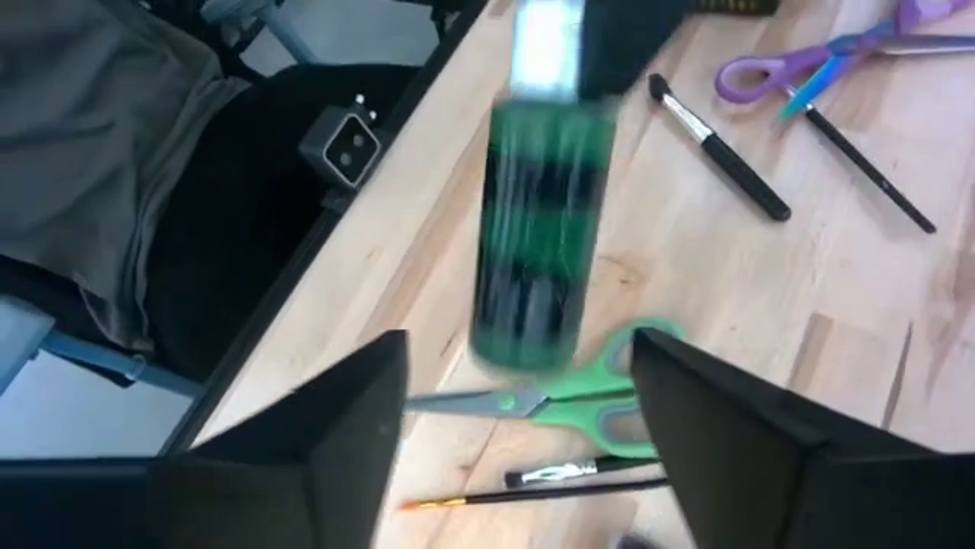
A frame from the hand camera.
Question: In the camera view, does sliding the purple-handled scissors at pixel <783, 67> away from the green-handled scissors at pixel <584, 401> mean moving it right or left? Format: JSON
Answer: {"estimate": "right"}

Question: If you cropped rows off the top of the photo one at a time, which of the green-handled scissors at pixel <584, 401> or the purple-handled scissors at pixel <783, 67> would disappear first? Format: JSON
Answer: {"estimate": "the purple-handled scissors"}

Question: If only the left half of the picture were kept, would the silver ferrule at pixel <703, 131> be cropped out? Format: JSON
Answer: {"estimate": "yes"}

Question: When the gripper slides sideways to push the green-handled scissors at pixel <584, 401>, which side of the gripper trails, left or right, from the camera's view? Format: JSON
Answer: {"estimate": "left"}

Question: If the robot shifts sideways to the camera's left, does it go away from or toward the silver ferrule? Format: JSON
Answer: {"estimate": "away from"}

